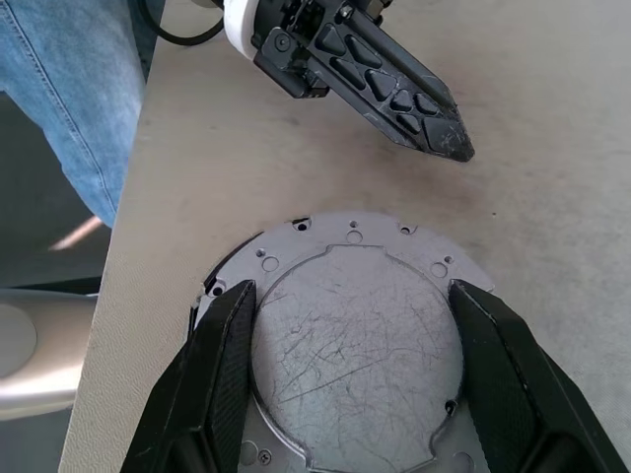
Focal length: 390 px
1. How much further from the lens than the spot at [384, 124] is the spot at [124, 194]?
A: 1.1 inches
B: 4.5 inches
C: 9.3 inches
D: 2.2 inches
A
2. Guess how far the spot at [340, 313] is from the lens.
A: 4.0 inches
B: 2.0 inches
A
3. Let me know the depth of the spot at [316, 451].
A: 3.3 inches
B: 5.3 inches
A
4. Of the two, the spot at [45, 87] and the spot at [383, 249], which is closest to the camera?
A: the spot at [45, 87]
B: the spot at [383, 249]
B
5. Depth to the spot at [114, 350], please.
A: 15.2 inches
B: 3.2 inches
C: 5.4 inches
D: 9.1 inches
C
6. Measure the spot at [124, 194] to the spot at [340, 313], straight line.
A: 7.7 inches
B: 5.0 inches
B
